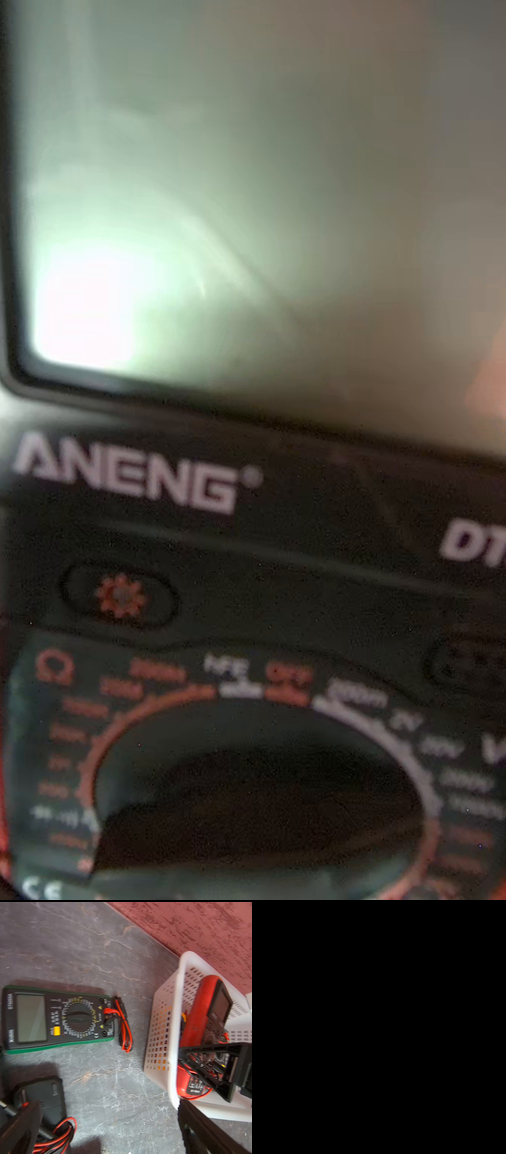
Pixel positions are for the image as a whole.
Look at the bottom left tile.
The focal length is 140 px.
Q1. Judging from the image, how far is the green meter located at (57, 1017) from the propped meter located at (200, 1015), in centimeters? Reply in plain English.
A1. The straight-line distance between the green meter located at (57, 1017) and the propped meter located at (200, 1015) is 22.2 centimeters.

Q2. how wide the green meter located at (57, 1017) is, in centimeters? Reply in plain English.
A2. In reality, the green meter located at (57, 1017) is 7.8 centimeters wide.

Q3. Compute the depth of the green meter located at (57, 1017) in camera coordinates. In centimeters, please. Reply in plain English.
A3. The depth of the green meter located at (57, 1017) is 21.3 centimeters.

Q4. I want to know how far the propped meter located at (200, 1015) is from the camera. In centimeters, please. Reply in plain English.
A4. In this image, the depth of the propped meter located at (200, 1015) is roughly 22.2 centimeters.

